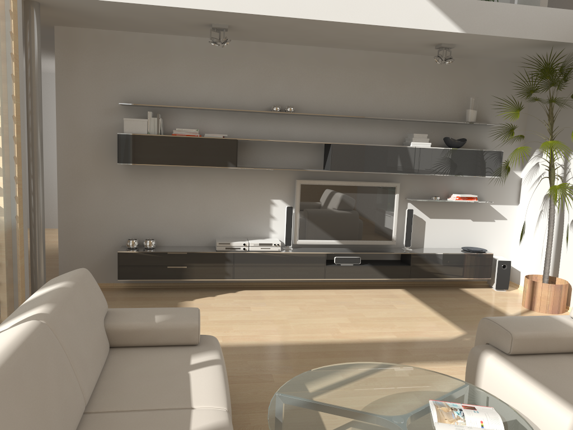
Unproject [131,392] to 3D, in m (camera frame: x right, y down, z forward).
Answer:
(-0.72, 0.82, 2.29)

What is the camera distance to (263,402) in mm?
3088

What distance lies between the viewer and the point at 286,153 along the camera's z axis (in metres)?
5.56

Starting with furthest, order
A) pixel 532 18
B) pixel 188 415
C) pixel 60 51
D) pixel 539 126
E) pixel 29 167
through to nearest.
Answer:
pixel 539 126
pixel 60 51
pixel 532 18
pixel 29 167
pixel 188 415

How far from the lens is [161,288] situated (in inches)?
214

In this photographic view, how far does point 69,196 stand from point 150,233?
0.92 meters

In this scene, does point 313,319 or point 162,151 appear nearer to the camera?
point 313,319

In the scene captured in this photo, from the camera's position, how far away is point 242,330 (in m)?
4.31

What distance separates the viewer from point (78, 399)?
2022 millimetres

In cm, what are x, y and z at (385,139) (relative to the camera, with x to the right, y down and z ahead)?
(114, -87, 573)

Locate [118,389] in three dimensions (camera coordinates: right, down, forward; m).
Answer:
(-0.78, 0.81, 2.31)

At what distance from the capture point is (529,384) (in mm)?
2567

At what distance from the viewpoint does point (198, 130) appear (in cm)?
536

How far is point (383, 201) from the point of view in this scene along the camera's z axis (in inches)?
226

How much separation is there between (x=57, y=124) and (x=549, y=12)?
4.96 m

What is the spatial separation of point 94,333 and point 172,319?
0.47 m

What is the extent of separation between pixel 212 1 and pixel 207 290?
292 cm

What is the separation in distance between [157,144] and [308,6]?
198cm

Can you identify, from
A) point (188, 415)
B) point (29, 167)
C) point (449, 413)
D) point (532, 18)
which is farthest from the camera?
point (532, 18)

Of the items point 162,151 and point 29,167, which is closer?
point 29,167

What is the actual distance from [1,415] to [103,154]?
410 cm

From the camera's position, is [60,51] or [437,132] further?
[437,132]

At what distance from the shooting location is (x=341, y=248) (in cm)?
572
